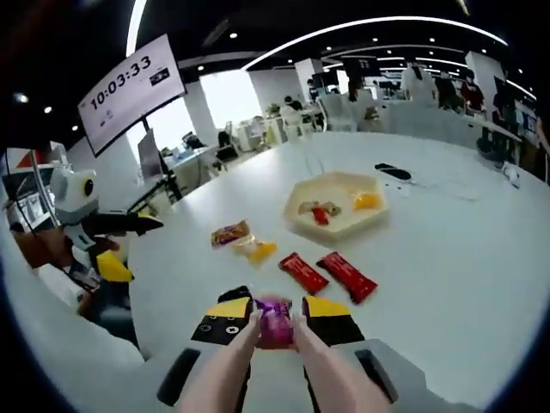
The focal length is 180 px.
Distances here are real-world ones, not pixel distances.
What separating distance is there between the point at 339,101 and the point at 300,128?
131.2 cm

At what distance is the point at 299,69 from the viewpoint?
5.035 metres

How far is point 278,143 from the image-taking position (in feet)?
13.221

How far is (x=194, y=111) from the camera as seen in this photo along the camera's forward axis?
4.053 meters

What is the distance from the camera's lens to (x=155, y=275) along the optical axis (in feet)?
1.076

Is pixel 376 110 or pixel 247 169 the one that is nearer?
pixel 247 169

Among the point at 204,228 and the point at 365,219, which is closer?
the point at 365,219

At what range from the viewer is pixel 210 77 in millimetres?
3951

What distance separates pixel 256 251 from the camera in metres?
0.302

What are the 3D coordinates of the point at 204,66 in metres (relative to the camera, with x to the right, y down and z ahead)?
(-2.054, -4.088, 3.532)

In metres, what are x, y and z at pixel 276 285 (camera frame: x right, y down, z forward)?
(-0.003, 0.105, 0.252)

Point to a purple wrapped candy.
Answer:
[275,326]

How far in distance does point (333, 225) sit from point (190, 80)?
556.4 cm

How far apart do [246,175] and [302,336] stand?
26.47 inches

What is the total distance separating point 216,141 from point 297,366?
541.8 cm

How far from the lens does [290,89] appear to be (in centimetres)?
552.6

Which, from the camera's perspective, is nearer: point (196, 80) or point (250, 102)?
point (196, 80)

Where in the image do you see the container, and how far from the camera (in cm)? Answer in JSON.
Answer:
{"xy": [339, 231], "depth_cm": 26.7}

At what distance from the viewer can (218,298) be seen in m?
0.246
